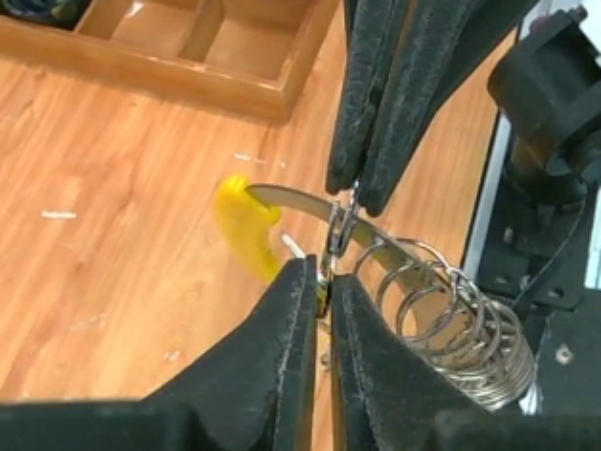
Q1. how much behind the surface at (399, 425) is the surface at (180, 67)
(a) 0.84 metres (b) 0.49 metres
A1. (b) 0.49 metres

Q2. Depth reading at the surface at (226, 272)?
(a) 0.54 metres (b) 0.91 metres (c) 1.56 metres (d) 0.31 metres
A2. (a) 0.54 metres

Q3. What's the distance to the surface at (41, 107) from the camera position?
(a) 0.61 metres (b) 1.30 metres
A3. (a) 0.61 metres

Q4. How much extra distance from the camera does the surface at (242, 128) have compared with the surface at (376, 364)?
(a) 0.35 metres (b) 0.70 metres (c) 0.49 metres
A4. (c) 0.49 metres

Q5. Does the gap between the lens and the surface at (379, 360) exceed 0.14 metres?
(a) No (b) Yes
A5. (a) No

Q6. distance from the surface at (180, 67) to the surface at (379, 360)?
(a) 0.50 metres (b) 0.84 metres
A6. (a) 0.50 metres

